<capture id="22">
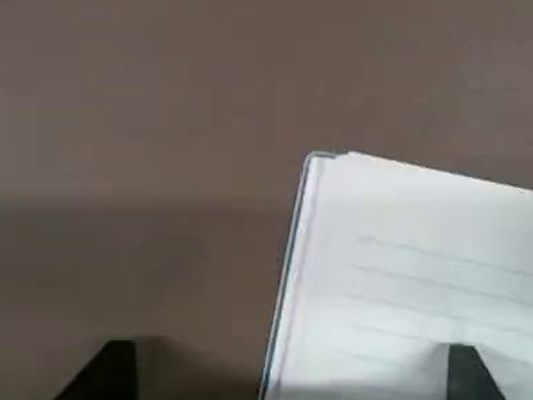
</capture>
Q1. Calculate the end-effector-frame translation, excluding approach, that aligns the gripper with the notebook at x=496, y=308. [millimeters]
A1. right by 56 millimeters, up by 18 millimeters

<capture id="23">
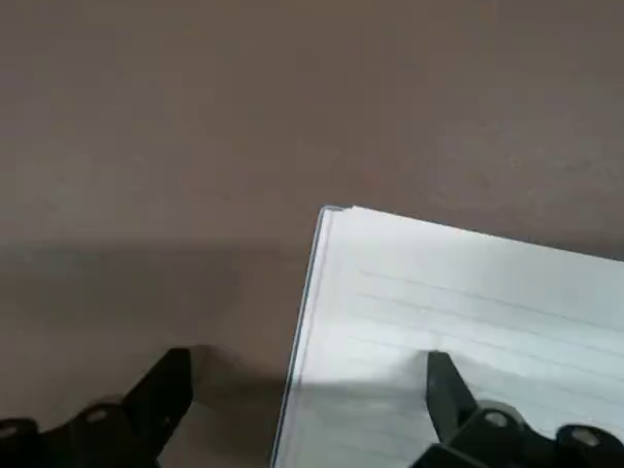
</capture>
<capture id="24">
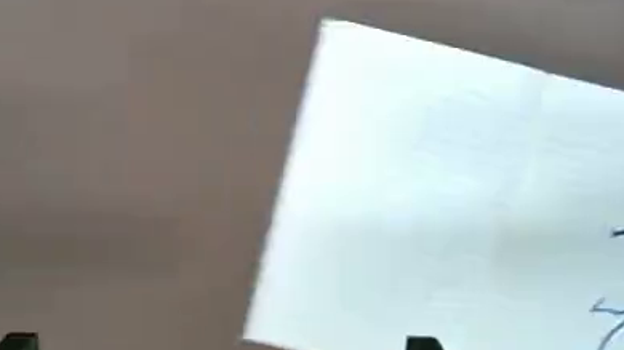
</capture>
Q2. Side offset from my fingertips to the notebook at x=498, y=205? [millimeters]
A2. right by 153 millimeters

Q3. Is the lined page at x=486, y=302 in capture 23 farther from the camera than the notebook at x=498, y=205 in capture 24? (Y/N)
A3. N

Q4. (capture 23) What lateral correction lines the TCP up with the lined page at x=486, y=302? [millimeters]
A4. right by 63 millimeters

